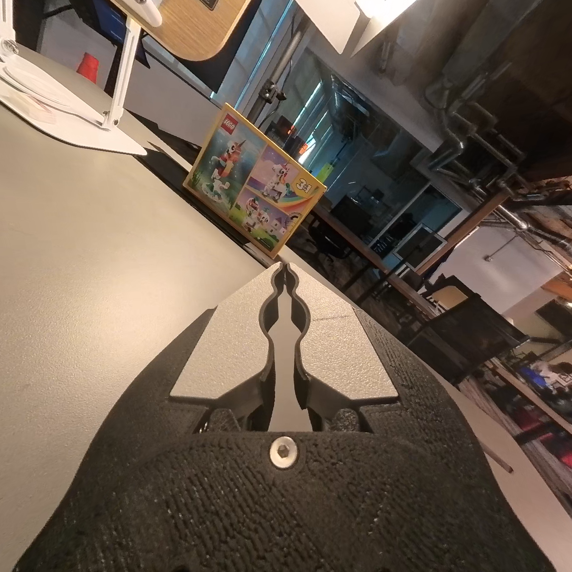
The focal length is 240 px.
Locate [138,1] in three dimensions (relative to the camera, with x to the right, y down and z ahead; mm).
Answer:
(-156, -300, 253)

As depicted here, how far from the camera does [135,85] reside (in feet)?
8.788

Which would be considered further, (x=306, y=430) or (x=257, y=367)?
(x=306, y=430)

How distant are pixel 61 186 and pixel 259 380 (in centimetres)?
27.0

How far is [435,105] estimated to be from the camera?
366.4 cm

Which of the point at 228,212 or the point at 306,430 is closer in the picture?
the point at 306,430

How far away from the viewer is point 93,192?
23.9 cm

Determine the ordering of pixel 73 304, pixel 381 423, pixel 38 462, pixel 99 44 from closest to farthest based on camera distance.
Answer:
pixel 381 423 → pixel 38 462 → pixel 73 304 → pixel 99 44

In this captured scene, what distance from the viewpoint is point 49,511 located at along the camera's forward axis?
86 mm

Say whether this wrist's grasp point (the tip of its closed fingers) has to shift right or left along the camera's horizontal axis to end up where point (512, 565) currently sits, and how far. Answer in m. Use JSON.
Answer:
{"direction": "right", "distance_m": 0.036}

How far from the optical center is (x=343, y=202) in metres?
3.055

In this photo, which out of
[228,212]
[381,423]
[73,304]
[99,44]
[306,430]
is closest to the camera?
[381,423]

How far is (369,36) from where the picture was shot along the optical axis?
43.5 cm

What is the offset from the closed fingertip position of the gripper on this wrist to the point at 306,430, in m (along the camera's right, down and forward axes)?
(0.016, 0.126, 0.033)

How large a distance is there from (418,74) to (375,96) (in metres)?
0.648

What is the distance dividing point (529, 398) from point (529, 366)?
2255mm

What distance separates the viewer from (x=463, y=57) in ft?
8.781

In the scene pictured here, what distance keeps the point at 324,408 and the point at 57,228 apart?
226 mm

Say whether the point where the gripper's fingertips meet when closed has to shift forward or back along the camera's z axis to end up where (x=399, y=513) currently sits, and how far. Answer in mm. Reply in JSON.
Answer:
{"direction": "back", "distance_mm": 111}

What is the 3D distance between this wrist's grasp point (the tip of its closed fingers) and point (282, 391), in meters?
0.112

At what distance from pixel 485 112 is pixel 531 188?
4.647ft

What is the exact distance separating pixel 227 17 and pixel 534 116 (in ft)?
15.520

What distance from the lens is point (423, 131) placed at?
404.6 cm

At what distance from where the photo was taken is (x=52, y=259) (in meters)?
0.158

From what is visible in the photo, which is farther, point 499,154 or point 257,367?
point 499,154

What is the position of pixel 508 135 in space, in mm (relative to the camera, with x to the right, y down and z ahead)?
(3375, -2281, 3641)

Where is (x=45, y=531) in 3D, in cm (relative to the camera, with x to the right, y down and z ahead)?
(-4.4, 4.5, 4.4)
